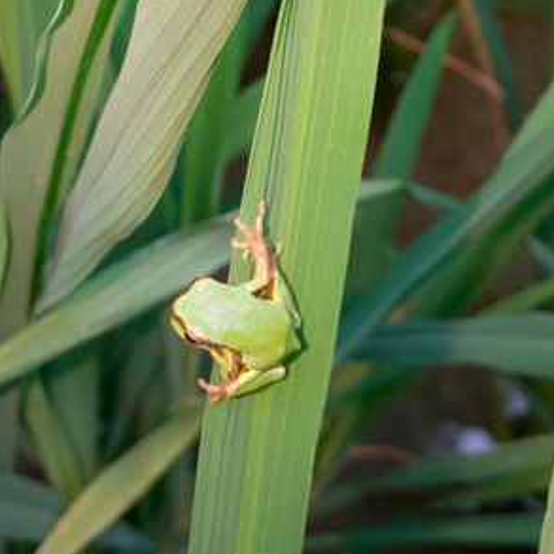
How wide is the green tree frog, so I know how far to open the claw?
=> 1.9 cm
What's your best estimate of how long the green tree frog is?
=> 2.9 cm
